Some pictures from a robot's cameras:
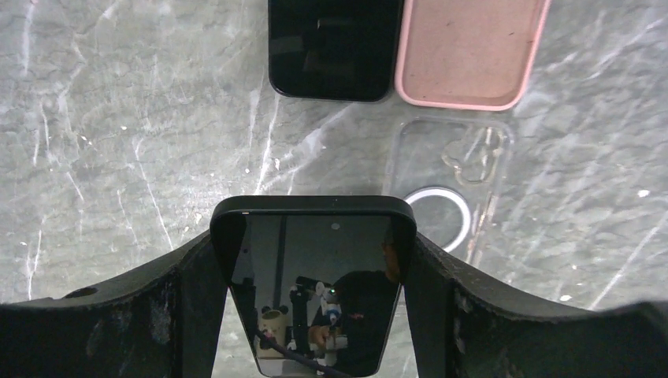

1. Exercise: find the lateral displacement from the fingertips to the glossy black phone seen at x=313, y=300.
left by 0.2 cm
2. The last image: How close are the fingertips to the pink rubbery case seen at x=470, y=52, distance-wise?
13.6 cm
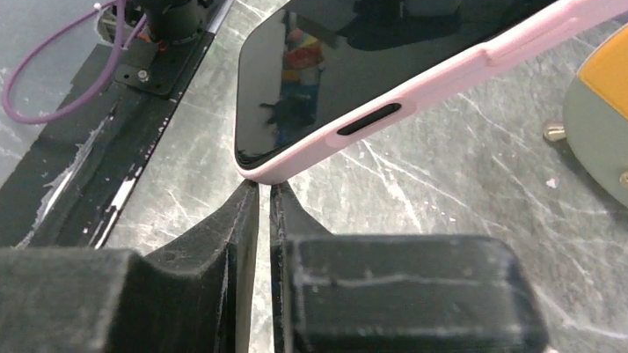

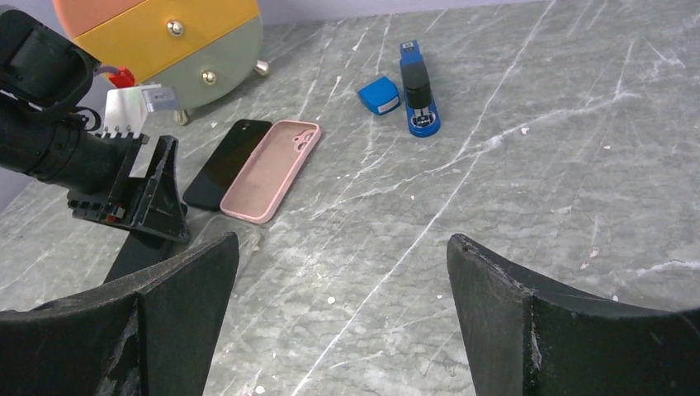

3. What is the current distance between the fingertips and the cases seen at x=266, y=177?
31.6 cm
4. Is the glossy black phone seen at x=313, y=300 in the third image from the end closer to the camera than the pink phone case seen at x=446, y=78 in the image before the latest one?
nope
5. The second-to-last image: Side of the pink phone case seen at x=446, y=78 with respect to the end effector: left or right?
right
